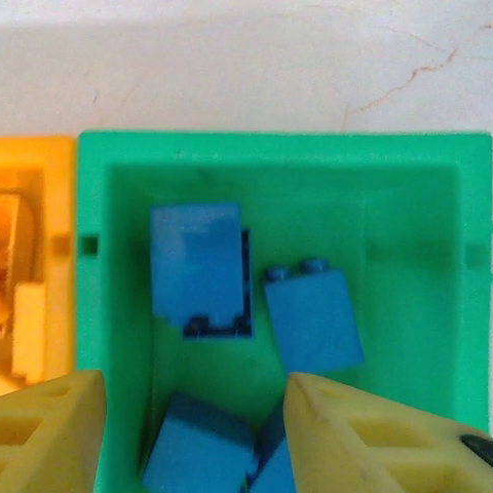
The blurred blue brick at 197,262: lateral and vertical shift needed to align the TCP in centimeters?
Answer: 0.1 centimeters right and 0.5 centimeters up
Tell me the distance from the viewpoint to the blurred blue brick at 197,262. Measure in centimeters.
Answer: approx. 13.9 centimeters
